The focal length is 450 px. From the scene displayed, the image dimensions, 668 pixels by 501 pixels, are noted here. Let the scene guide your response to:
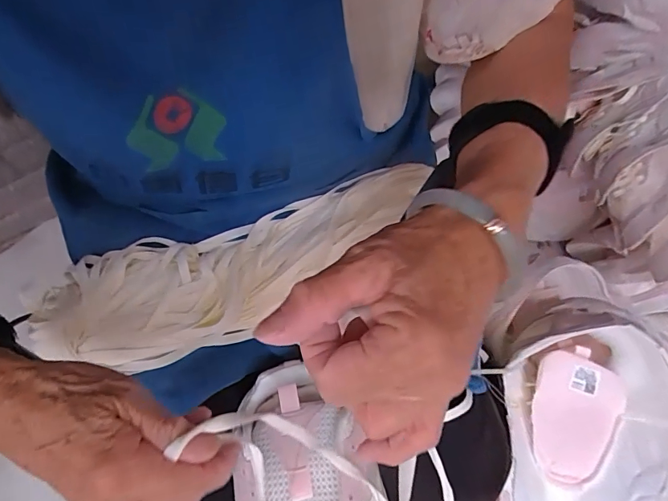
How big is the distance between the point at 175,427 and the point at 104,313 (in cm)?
16.2

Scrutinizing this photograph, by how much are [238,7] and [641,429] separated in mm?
501

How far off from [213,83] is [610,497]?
49.6cm

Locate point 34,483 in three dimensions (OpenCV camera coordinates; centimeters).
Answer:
(-48.7, 37.7, 70.4)

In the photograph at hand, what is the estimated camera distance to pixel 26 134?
0.64 metres

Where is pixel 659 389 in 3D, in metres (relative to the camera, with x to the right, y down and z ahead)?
(0.307, 0.132, 0.435)

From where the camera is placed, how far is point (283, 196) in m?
0.38

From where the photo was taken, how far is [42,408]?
0.21 metres

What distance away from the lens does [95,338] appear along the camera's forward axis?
35.1 centimetres

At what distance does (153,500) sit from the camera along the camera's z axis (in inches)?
8.57

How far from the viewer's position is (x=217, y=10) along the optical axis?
24.5cm

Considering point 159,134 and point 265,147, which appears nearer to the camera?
point 159,134

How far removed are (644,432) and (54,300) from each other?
1.830ft

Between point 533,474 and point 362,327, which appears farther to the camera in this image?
point 533,474

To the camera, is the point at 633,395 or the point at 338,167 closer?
the point at 338,167

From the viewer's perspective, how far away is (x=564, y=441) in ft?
1.45

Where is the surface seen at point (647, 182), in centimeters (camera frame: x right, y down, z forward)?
(41.3, -9.0, 60.6)

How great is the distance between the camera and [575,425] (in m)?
0.45

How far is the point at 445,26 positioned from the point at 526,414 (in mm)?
368

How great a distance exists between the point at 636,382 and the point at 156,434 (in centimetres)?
44.9

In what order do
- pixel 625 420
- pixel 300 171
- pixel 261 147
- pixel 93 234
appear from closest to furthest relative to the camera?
pixel 261 147 < pixel 300 171 < pixel 93 234 < pixel 625 420

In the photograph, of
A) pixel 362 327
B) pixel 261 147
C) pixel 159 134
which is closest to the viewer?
pixel 362 327

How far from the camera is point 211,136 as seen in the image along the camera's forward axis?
0.31 meters
